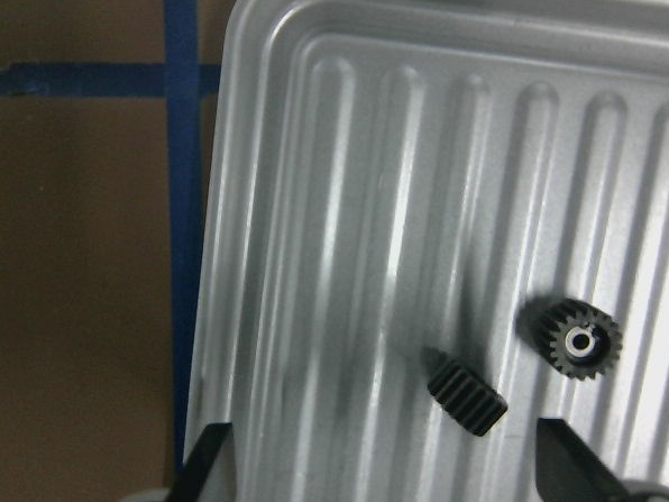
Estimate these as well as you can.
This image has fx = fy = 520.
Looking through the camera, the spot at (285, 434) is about 166 mm away.
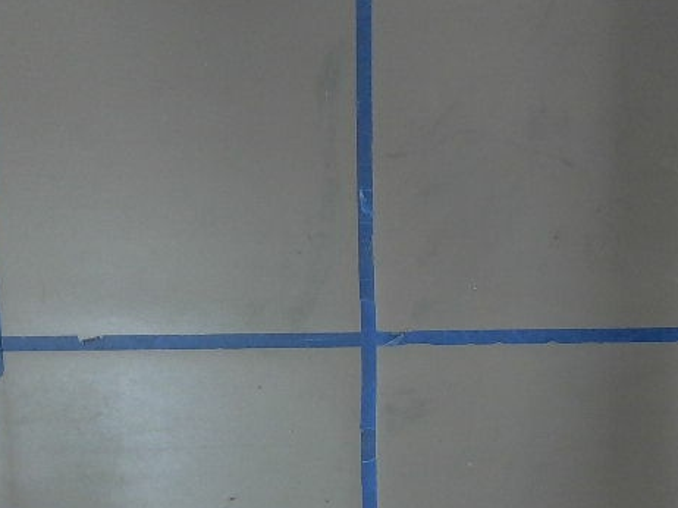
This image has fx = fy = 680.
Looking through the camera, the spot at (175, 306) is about 455 mm away.
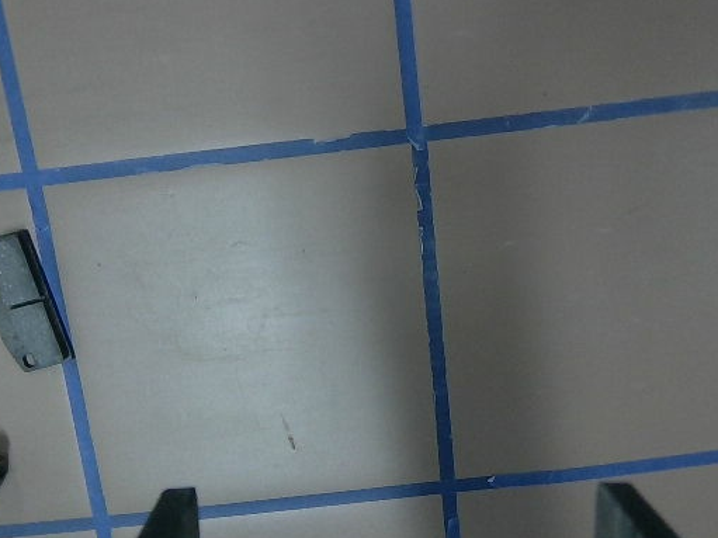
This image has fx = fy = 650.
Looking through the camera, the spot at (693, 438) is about 447 mm away.
